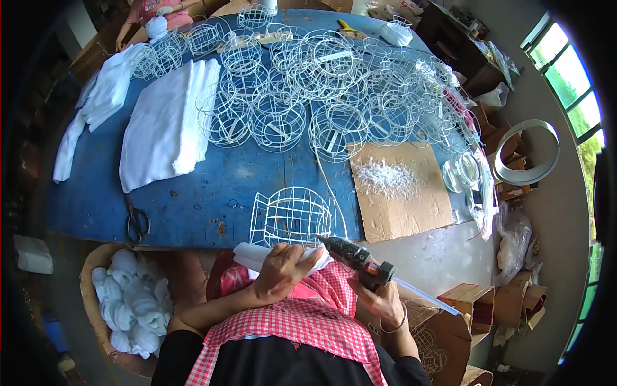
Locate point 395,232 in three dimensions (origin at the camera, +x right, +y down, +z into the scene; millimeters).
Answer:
(222, 91, 454)

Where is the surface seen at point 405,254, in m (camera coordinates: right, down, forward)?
(0.652, 0.386, 1.145)

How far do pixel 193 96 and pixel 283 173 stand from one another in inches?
13.81

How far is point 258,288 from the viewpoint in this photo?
0.956 ft

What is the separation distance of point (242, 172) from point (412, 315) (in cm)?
70.2

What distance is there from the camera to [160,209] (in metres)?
0.422

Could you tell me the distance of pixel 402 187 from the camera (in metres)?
0.494

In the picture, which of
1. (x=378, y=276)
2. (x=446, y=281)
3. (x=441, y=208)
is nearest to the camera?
(x=378, y=276)

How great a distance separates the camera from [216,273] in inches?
18.20

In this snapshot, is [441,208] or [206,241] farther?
[441,208]

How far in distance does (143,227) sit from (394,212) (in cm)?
67.1

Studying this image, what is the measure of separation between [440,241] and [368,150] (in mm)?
1111

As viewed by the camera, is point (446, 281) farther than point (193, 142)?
Yes

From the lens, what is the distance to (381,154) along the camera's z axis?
512mm

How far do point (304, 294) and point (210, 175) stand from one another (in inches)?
14.76

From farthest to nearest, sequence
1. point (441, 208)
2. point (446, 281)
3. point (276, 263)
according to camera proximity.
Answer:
point (446, 281)
point (441, 208)
point (276, 263)

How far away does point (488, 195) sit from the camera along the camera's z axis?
495 mm

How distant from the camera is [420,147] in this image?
539mm

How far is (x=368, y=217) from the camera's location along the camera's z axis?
46.3 cm

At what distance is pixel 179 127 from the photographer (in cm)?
40.8

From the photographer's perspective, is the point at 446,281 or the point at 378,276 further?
the point at 446,281

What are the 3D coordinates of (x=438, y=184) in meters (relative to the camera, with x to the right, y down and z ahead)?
(0.405, -0.037, 0.509)

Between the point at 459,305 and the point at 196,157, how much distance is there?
1.417 metres
